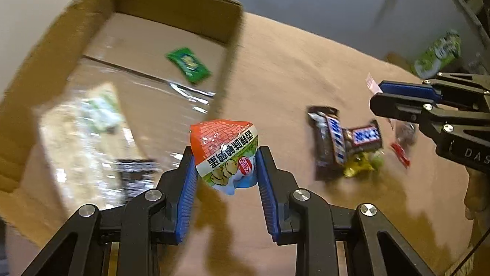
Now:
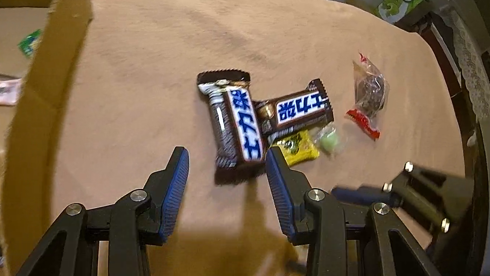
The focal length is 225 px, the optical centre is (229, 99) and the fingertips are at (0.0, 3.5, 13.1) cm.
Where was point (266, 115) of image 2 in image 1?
[348, 137]
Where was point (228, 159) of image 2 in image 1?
[327, 163]
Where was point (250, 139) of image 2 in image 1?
[340, 151]
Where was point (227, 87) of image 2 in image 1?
[327, 117]
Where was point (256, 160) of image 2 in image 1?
[342, 165]
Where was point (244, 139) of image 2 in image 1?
[336, 151]
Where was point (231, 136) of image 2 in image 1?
[329, 148]
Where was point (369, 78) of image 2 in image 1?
[406, 122]
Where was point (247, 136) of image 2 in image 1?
[338, 149]
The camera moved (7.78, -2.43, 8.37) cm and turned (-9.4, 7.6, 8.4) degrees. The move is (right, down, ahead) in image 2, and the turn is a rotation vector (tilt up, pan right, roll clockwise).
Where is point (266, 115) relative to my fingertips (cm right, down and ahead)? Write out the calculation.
In image 1: (348, 137)
Lens distortion: too large to triangulate
Depth ≈ 16.0 cm
Right of the camera = (x - centre x) · depth / focal length = (266 - 229) · 16.0 / 225 = 2.6 cm
Down from the camera = (y - centre y) · depth / focal length = (115 - 99) · 16.0 / 225 = 1.1 cm
From the fingertips = (right, down, depth) - fingertips = (2.6, 1.1, 16.0) - (0.0, 3.5, 13.1) = (2.6, -2.4, 2.9) cm
Between the fingers? no
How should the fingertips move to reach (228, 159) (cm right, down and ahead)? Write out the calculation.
In image 1: (327, 163)
Lens distortion: too large to triangulate
Depth ≈ 14.4 cm
Right of the camera = (x - centre x) · depth / focal length = (228 - 229) · 14.4 / 225 = -0.1 cm
Down from the camera = (y - centre y) · depth / focal length = (159 - 99) · 14.4 / 225 = 3.8 cm
From the fingertips = (right, down, depth) - fingertips = (-0.1, 3.8, 14.4) - (0.0, 3.5, 13.1) = (-0.1, 0.3, 1.3) cm
Between the fingers? maybe
